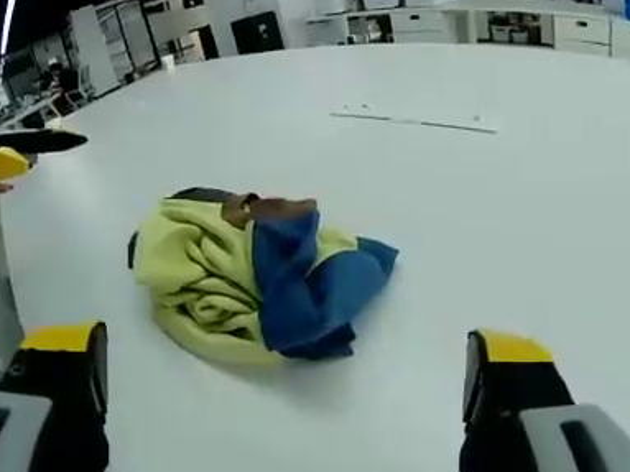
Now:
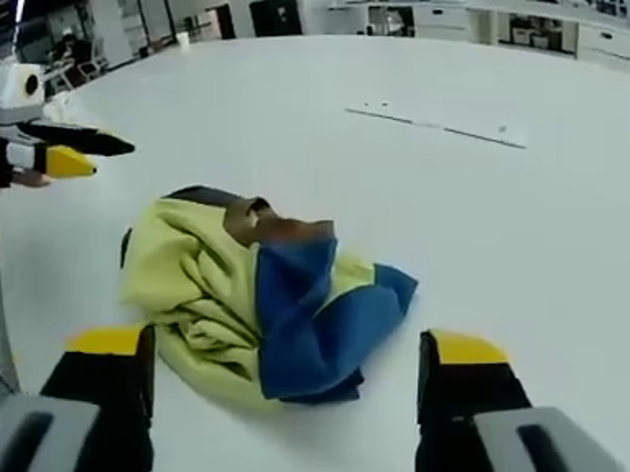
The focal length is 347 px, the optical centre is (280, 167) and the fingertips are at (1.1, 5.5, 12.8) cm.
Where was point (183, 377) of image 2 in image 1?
[192, 351]
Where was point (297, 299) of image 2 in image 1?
[289, 262]
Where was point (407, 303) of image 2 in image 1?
[389, 268]
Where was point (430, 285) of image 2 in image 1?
[410, 254]
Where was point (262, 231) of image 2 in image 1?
[255, 212]
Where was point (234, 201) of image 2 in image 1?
[229, 198]
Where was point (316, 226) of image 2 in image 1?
[302, 204]
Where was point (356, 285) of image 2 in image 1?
[340, 249]
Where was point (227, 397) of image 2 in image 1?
[235, 363]
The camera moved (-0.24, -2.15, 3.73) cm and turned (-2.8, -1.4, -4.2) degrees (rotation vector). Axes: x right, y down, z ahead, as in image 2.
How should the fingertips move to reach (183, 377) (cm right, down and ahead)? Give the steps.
Same point in image 1: (192, 351)
Lens distortion: too large to triangulate
Estimated depth ≈ 20.3 cm
Right of the camera ≈ -6.8 cm
Down from the camera ≈ 14.6 cm
From the fingertips = (right, down, depth) - fingertips = (-6.8, 14.6, 20.3) - (1.1, 5.5, 12.8) = (-7.9, 9.1, 7.5) cm
Between the fingers? no
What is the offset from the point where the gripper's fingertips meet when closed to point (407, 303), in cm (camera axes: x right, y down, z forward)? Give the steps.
Same point in image 1: (389, 268)
Lens distortion: too large to triangulate
Estimated depth ≈ 22.1 cm
Right of the camera ≈ 8.9 cm
Down from the camera ≈ 9.6 cm
From the fingertips = (right, down, depth) - fingertips = (8.9, 9.6, 22.1) - (1.1, 5.5, 12.8) = (7.8, 4.1, 9.3) cm
Between the fingers? no
